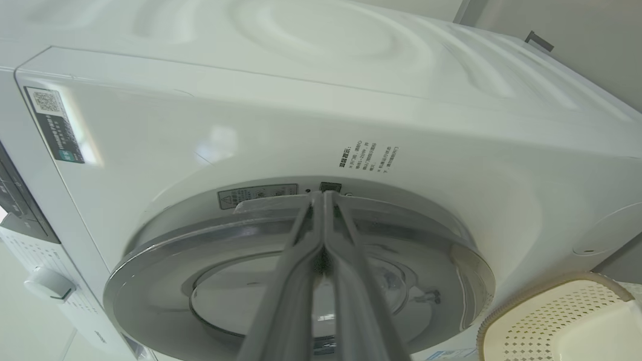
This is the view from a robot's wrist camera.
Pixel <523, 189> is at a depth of 24.6cm.
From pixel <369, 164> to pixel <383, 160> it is 1.1cm.
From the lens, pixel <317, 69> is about 21.9cm away.
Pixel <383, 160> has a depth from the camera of 21.5cm.
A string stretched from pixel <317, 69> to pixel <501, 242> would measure 24.2cm.
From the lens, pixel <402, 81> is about 23.8cm away.
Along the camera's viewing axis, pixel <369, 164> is 21.7cm out.
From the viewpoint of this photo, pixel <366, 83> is 22.0cm away.
